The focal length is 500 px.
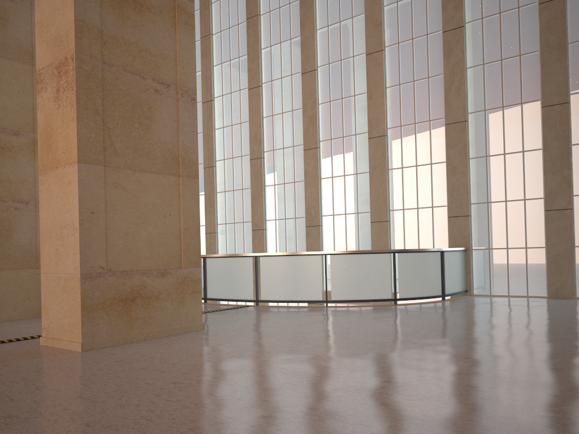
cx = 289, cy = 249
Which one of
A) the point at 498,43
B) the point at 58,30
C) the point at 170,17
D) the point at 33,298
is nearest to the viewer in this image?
the point at 58,30

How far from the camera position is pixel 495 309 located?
1394 centimetres

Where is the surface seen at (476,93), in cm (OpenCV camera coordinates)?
(685, -573, 1835)

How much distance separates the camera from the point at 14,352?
935 cm

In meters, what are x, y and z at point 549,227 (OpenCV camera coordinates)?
(8.74, -0.75, 16.79)

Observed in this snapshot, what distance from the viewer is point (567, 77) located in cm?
1643

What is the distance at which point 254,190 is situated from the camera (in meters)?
24.7

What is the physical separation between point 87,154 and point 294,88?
1552cm

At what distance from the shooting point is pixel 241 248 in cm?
2544

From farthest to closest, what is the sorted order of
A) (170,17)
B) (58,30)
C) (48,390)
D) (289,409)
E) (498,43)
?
1. (498,43)
2. (170,17)
3. (58,30)
4. (48,390)
5. (289,409)

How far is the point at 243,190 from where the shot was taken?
83.1ft

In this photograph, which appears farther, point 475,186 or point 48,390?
point 475,186

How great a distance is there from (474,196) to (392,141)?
4080 mm

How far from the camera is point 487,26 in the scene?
59.3 ft

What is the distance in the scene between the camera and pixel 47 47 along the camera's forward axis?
9939mm

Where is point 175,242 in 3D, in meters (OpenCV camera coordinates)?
(-2.55, -0.16, 11.13)

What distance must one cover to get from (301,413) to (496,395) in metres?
2.33

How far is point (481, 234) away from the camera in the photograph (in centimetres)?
1827

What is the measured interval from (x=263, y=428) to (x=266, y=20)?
23.3 m

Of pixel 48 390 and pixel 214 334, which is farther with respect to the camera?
pixel 214 334

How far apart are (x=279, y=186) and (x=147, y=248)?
14.0m

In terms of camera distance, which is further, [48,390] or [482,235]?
[482,235]

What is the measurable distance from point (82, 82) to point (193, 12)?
3709 millimetres
